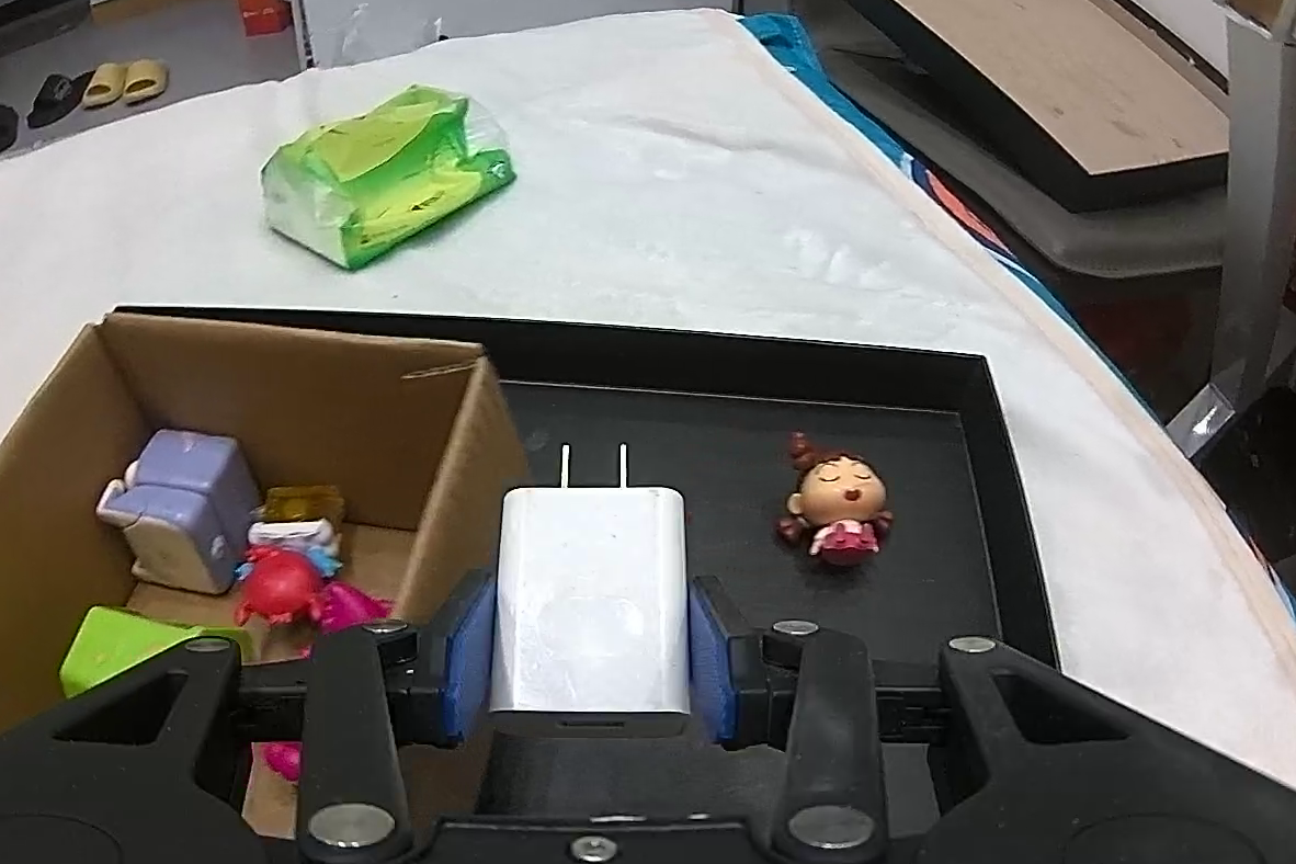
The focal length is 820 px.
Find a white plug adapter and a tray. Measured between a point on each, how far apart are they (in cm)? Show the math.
White plug adapter: pixel (591, 563), depth ≈ 13.0 cm
Tray: pixel (1072, 82), depth ≈ 60.8 cm
Gap in the image plane ≈ 53.0 cm
Depth gap = 60.8 - 13.0 = 47.8 cm
Straight-line distance = √(gap in the image plane² + depth gap²) = √(53.0² + 47.8²) = 71.4 cm
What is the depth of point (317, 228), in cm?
42.5
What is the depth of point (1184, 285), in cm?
50.8
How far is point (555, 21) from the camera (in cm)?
154.5
